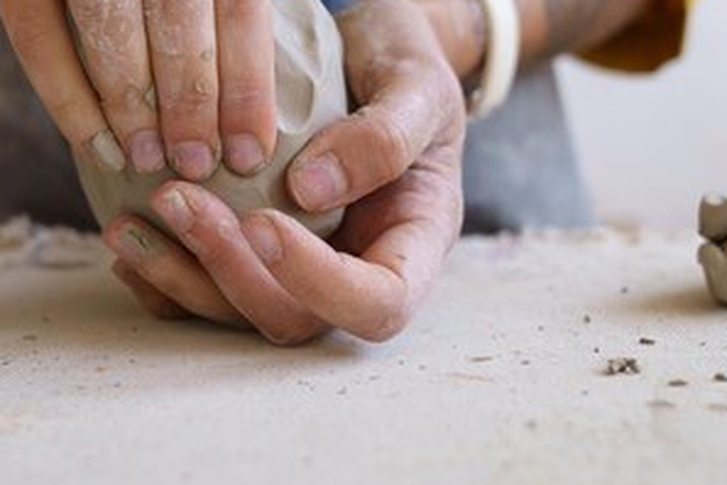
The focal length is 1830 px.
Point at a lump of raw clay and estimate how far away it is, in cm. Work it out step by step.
Pixel: (297, 121)
Endpoints: (99, 224), (341, 45)
Size in the image = sqrt((341 - 99)^2 + (224 - 45)^2) = 301 px
True size: about 7.3 cm
Distance from the camera = focal length * true size / size in the image = 1830 * 7.3 / 301 = 44.4 cm
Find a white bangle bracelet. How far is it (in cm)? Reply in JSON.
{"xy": [490, 13], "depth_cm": 55.2}
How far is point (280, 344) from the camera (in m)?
0.43
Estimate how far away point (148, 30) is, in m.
0.42
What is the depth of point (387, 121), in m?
0.43
